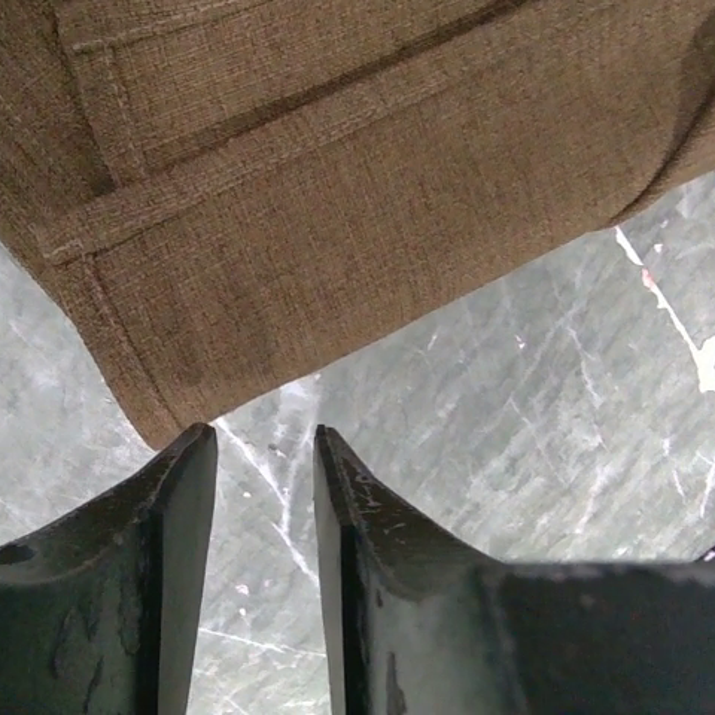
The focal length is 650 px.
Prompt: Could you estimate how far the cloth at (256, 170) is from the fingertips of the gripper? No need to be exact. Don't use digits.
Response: six centimetres

